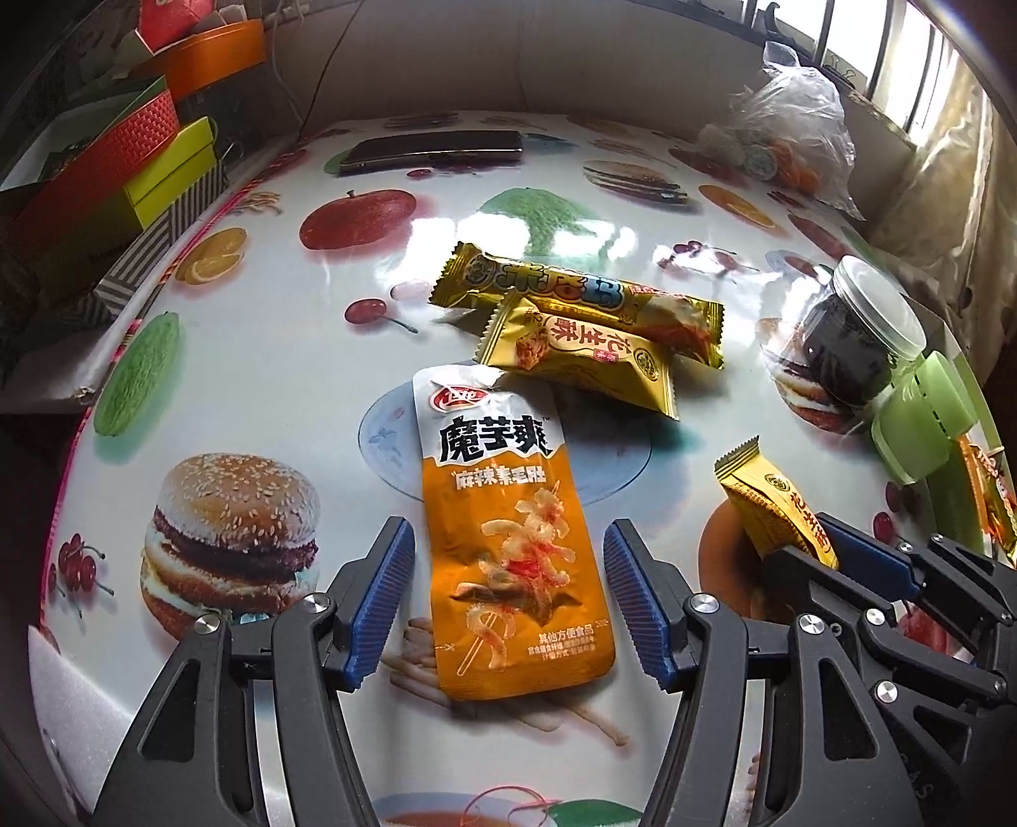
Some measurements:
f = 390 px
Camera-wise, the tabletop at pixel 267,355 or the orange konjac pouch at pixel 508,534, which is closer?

I'd say the orange konjac pouch.

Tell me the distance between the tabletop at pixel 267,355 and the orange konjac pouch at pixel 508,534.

~140 millimeters

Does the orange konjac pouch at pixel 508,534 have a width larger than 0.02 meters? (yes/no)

Yes

